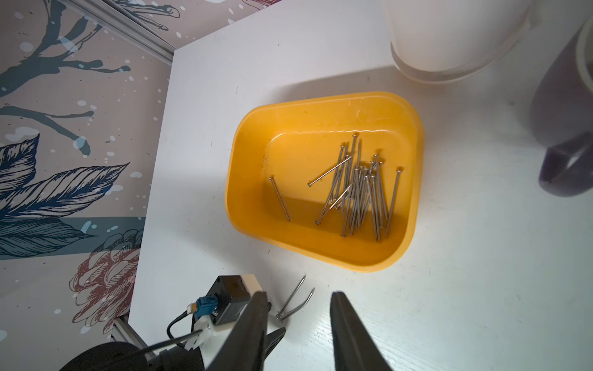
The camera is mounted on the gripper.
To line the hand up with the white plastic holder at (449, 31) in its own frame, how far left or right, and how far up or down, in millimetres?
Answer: The gripper should go 112 mm to the right and 113 mm up.
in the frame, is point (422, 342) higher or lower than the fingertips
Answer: Point (422, 342) is lower in the frame.
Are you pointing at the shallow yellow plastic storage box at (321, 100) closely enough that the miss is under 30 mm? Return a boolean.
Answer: false
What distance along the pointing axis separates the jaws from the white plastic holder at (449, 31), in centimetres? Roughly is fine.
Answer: 12 cm or so.
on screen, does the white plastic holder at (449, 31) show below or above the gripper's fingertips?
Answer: In the 2D image, the white plastic holder at (449, 31) is above the gripper's fingertips.
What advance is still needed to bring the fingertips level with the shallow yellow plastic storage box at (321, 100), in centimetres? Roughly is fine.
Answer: Close to 19 cm.
